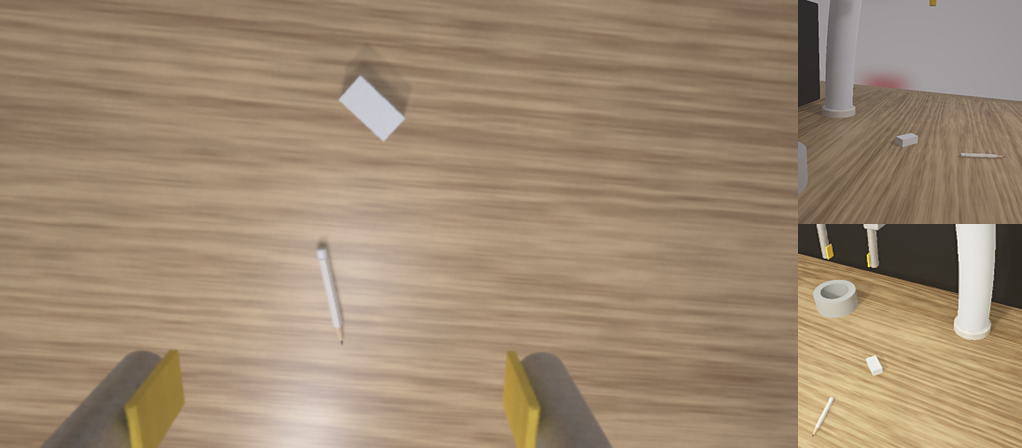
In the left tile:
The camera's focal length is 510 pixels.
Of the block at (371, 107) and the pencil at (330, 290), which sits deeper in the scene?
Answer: the pencil
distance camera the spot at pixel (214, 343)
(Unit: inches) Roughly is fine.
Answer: roughly 17in
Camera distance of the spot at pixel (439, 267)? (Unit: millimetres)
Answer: roughly 405mm
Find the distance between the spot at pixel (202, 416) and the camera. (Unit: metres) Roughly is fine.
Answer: roughly 0.45m
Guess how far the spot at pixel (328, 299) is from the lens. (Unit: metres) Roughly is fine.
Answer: roughly 0.40m
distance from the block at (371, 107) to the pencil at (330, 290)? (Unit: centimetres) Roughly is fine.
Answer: roughly 15cm
